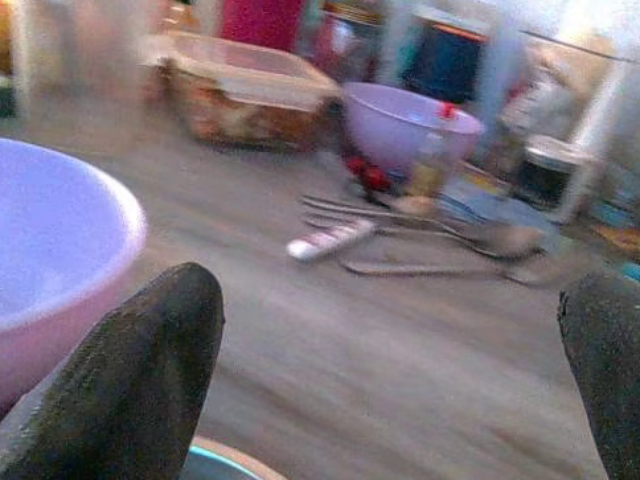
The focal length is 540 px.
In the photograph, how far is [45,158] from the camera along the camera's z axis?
0.763 feet

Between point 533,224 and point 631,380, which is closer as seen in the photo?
point 631,380

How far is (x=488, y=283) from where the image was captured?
35.2 cm

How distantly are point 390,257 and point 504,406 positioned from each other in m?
0.136

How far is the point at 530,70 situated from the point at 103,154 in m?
0.419

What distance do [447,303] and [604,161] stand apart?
1.055 feet

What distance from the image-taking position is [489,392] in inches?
9.95

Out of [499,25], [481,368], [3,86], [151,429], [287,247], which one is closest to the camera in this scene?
[151,429]

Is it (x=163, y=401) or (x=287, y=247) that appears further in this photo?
(x=287, y=247)

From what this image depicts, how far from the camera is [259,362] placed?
23.7 cm

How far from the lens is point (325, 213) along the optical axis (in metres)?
0.397

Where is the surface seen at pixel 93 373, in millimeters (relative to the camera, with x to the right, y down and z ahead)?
(-27, 16, 64)

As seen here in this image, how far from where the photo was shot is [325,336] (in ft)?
0.869

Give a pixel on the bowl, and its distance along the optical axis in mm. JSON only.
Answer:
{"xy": [5, 254], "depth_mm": 224}

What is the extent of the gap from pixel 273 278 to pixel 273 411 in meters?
0.101

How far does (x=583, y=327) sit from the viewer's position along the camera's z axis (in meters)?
0.088

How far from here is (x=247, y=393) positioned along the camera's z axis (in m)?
0.220

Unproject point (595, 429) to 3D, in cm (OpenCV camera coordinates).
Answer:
(4.5, 3.1, 8.3)
